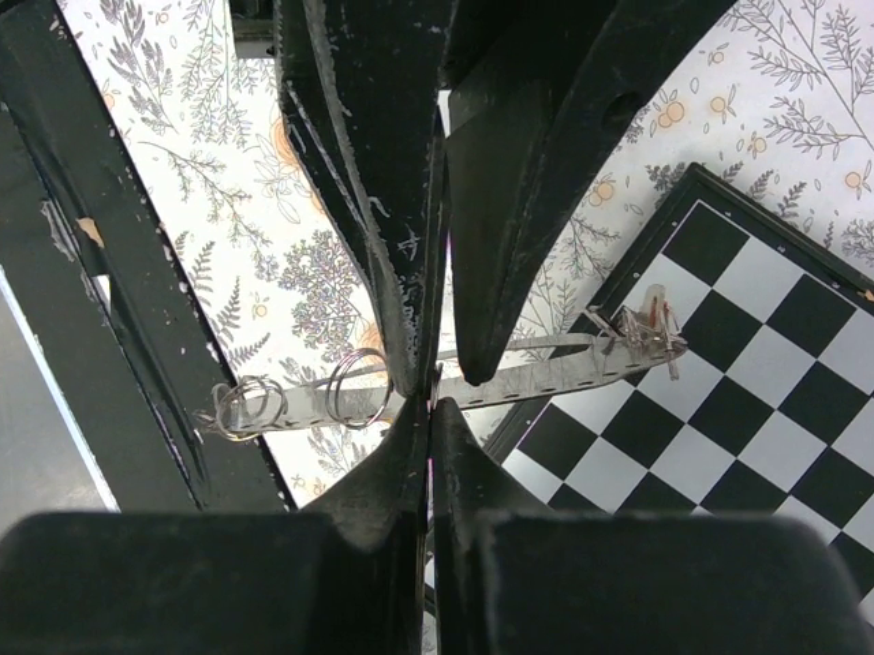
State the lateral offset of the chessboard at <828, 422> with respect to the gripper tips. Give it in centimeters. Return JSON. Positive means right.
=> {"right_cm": 22.5}
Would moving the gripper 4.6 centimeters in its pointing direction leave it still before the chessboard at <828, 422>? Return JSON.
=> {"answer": true}
